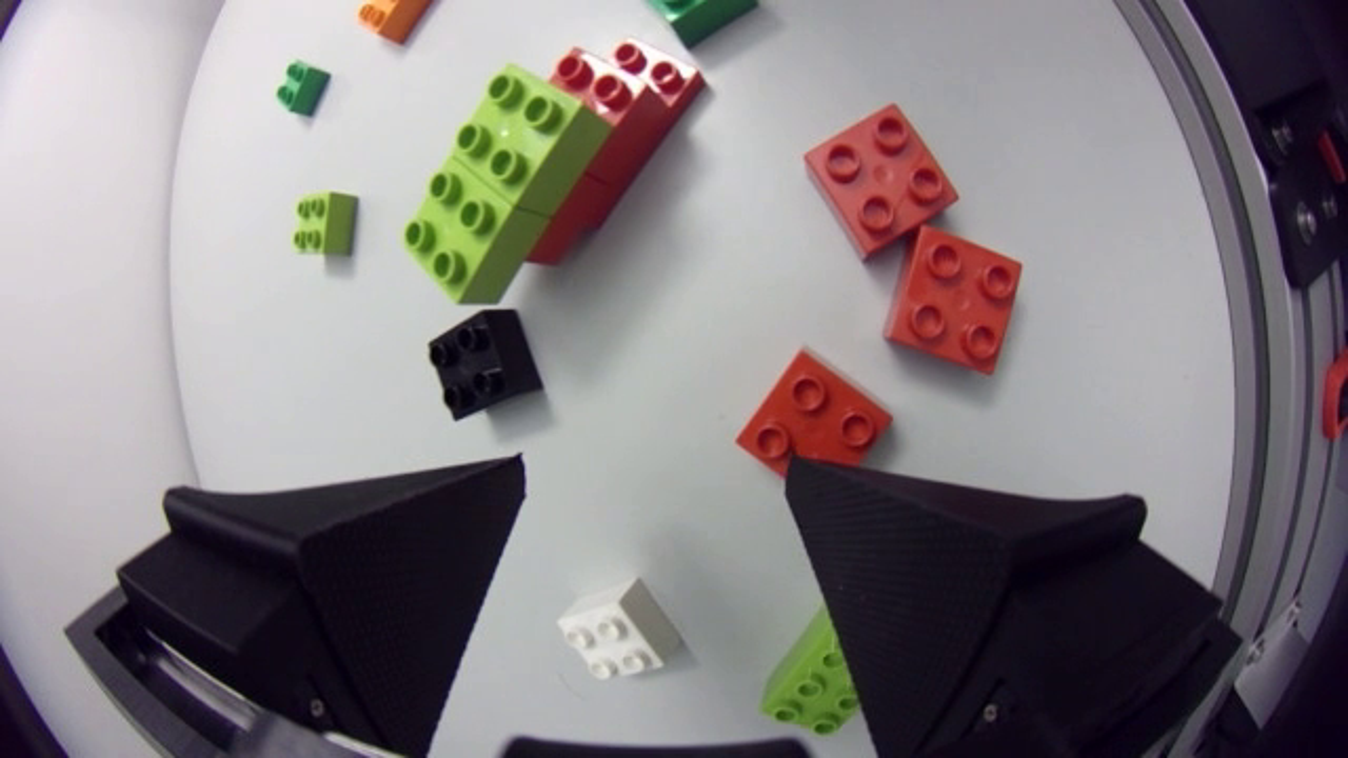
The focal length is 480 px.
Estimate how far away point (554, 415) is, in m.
0.169
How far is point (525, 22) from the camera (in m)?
0.163
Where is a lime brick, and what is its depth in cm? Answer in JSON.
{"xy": [811, 679], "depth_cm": 12.0}
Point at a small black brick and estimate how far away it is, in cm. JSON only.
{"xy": [485, 363], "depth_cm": 15.6}
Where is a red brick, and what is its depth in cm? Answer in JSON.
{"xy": [814, 413], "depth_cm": 11.9}
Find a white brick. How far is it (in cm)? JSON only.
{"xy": [622, 630], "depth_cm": 14.4}
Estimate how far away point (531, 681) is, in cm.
18.9
